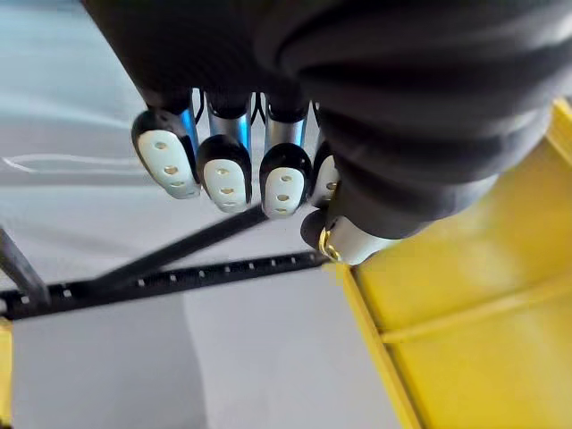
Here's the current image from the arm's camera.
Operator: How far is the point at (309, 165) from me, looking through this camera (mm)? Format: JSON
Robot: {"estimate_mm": 99}
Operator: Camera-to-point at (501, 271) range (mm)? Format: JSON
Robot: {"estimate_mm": 232}
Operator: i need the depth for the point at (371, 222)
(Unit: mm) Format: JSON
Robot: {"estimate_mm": 94}
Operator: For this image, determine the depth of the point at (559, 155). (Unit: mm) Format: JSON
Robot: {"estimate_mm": 203}
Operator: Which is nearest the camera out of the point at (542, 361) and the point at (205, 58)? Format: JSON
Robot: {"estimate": "point at (205, 58)"}
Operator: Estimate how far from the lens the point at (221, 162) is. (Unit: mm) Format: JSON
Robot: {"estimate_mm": 99}
